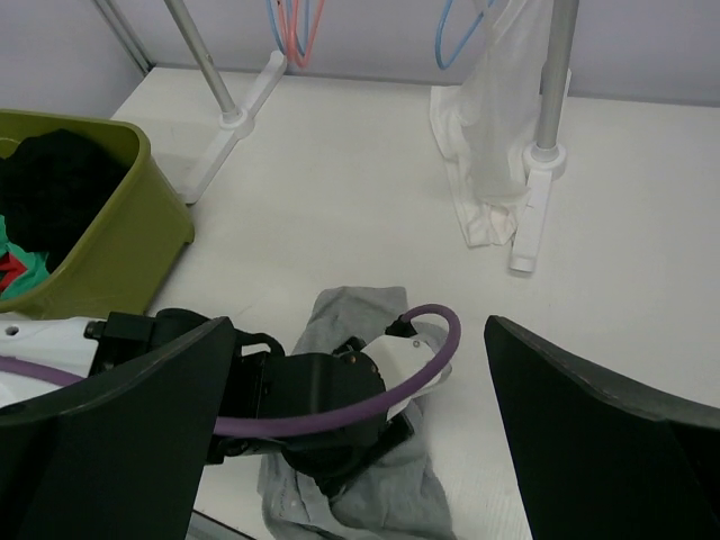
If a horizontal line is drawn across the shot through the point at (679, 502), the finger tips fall above it.
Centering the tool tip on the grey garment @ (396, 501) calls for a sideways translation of 1.4 inches to the right.
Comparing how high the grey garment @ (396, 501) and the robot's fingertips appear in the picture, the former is lower.
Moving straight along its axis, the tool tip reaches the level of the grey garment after 0.6 inches.
